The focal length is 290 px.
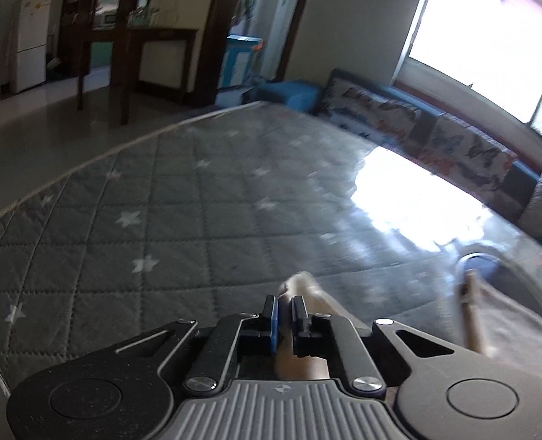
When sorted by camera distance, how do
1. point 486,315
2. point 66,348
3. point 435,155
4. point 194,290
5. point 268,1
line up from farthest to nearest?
point 268,1 → point 435,155 → point 486,315 → point 194,290 → point 66,348

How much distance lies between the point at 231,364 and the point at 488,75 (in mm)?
3003

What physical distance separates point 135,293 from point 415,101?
6.468 feet

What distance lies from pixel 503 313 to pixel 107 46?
4359 mm

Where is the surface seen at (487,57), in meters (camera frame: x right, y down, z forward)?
(1.962, -1.554, 1.714)

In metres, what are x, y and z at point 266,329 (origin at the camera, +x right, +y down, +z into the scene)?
(-0.002, 0.042, 0.104)

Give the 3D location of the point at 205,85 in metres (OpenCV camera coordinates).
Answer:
(-0.632, -1.286, 2.452)

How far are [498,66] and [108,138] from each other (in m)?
3.395

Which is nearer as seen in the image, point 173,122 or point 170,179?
point 170,179

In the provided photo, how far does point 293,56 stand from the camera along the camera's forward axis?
190.0 centimetres

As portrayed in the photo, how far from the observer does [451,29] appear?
5.770 feet

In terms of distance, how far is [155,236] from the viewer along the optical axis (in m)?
0.243

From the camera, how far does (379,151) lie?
0.576m

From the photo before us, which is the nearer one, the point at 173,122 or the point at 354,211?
the point at 354,211

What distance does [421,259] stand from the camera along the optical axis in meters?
0.307

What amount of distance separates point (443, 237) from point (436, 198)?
0.448 ft

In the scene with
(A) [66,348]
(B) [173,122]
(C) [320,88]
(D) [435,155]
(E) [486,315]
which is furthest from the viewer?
(B) [173,122]

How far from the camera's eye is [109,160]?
323 millimetres

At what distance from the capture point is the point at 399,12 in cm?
141.0

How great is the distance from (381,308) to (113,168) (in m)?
0.339

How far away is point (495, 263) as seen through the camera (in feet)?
1.157

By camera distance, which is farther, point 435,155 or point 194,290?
point 435,155

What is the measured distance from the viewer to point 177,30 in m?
2.031
